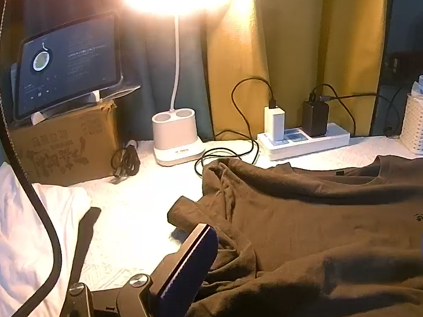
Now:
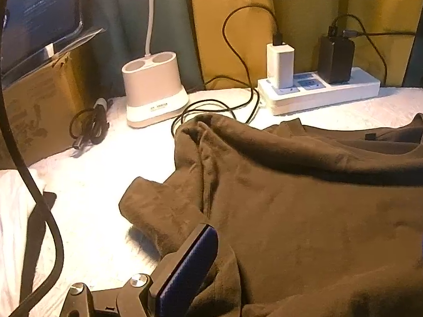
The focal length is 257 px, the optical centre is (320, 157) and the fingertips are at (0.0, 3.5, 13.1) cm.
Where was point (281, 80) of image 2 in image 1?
[275, 134]
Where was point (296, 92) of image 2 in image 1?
[286, 143]
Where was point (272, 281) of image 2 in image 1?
[275, 259]
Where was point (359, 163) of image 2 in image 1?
[330, 190]
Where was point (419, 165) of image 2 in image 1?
[373, 189]
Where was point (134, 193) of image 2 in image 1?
[180, 205]
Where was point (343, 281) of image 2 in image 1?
[318, 254]
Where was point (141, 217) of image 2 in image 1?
[188, 219]
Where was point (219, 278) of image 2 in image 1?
[241, 254]
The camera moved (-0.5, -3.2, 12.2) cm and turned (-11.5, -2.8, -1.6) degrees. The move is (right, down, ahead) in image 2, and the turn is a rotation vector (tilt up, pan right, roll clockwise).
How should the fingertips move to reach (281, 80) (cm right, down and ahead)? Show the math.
Same point in image 1: (275, 134)
Lens distortion: small
Corrected for the turn = (275, 134) rotated by (11.5, 2.8, 1.6) degrees = (288, 80)
Shift in x = 288 − 281 = 7 px, too small to triangulate
Estimated depth ≈ 33.0 cm
Right of the camera ≈ -5.2 cm
Down from the camera ≈ -10.3 cm
Offset = (right, down, depth) − fingertips = (-5.2, -10.3, 33.0) − (0.0, 3.5, 13.1) = (-5.2, -13.8, 19.9) cm
Would the fingertips close on that exact spot? no
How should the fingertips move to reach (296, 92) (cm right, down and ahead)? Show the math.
Same point in image 1: (286, 143)
Lens distortion: small
Corrected for the turn = (286, 143) rotated by (11.5, 2.8, 1.6) degrees = (299, 89)
Shift in x = 299 − 296 = 3 px, too small to triangulate
Estimated depth ≈ 33.5 cm
Right of the camera ≈ -3.1 cm
Down from the camera ≈ -8.7 cm
Offset = (right, down, depth) − fingertips = (-3.1, -8.7, 33.5) − (0.0, 3.5, 13.1) = (-3.1, -12.2, 20.4) cm
Would the fingertips close on that exact spot? no
